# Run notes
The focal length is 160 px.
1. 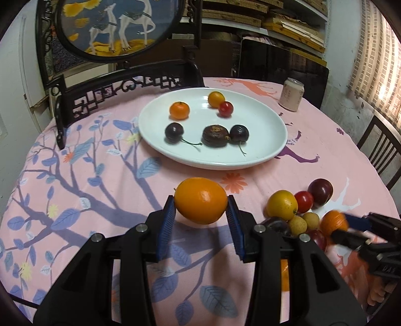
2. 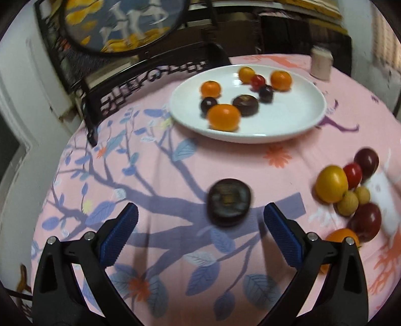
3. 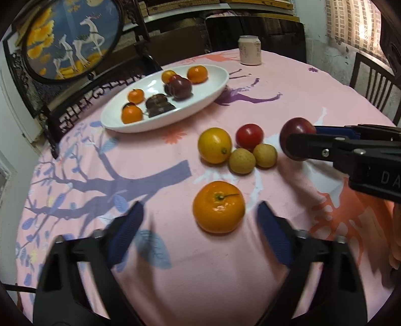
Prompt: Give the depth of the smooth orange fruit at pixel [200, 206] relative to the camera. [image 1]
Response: 104 millimeters.

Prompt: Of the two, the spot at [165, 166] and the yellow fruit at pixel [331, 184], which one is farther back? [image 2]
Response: The spot at [165, 166].

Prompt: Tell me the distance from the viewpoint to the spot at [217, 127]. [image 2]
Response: 181 millimeters.

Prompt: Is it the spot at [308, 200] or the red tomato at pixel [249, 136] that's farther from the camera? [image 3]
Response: The red tomato at pixel [249, 136].

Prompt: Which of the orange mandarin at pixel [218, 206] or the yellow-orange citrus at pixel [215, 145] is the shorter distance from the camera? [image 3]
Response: The orange mandarin.

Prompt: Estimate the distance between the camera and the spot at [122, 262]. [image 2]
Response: 118 millimeters.

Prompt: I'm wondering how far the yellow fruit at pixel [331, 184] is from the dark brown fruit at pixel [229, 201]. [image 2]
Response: 95 millimeters.

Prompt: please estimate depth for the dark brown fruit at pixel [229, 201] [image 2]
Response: 120 millimeters.

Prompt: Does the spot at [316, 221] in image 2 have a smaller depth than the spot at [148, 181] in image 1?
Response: Yes.

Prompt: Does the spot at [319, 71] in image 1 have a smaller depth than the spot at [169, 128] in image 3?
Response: No.

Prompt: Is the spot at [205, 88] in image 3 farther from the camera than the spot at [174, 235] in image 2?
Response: Yes.

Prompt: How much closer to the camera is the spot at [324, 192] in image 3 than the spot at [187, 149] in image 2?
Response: 81 millimeters.

